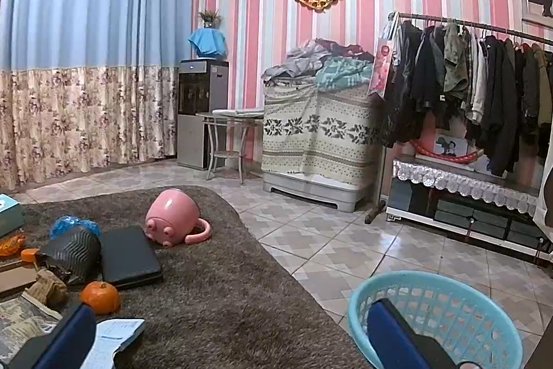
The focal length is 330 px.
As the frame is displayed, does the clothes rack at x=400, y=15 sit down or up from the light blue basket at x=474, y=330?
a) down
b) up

b

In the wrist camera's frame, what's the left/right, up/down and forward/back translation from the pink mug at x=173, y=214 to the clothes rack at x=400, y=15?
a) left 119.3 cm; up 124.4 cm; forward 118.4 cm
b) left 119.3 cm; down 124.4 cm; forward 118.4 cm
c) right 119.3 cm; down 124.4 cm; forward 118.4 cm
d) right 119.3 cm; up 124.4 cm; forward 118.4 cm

d

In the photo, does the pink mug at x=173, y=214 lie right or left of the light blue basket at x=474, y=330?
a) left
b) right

a

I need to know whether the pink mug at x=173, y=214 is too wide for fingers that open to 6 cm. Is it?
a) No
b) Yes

b

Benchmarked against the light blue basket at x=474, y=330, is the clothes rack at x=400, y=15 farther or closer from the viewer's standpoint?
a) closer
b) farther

b

